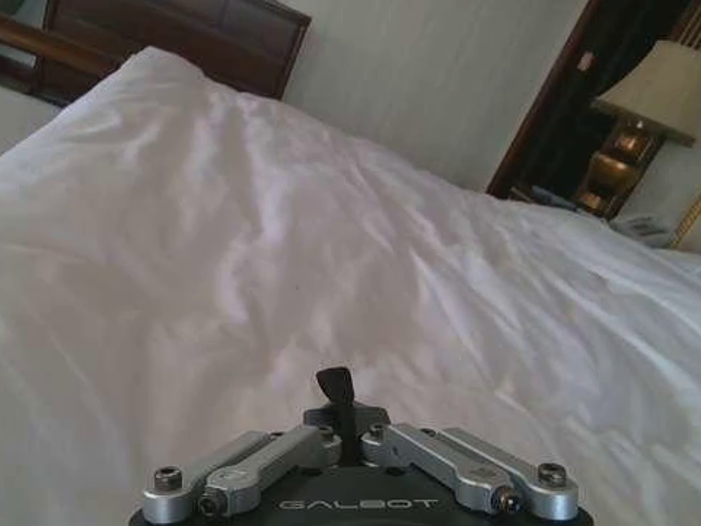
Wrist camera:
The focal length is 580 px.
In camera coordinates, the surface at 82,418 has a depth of twenty-six centimetres.
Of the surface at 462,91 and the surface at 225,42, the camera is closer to the surface at 225,42.
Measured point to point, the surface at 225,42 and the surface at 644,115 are one hundred eighty-seven centimetres apart.
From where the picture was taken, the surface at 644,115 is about two hundred thirty-seven centimetres away.
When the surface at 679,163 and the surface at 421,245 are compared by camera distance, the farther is the surface at 679,163.
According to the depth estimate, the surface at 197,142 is eighty-one centimetres from the camera.
